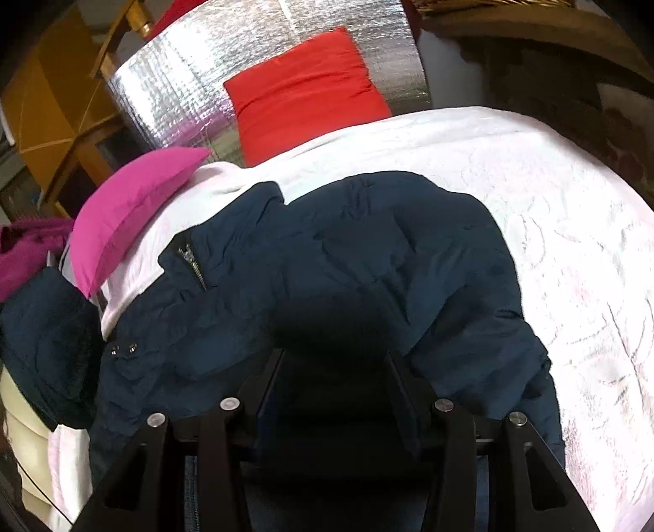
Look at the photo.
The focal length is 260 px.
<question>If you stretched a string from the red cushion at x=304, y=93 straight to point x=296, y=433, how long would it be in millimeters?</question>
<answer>The distance is about 678 mm.</answer>
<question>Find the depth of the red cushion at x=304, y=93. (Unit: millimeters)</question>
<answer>Depth: 542 mm.</answer>
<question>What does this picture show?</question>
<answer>It shows a dark navy jacket lying on a white cover beneath my black gripper, with pink and red cushions behind it.</answer>
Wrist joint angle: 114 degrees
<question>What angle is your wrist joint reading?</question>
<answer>My wrist joint is reading 114 degrees.</answer>
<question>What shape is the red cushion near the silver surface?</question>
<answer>Roughly square</answer>
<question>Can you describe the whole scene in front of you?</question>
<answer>A dark navy padded jacket is spread out on a white cover, with the black jaws of my gripper reaching over it. Behind it are some brightly coloured cushions and a shiny silver, foil-like surface. Wooden furniture can be seen towards the top corners.</answer>
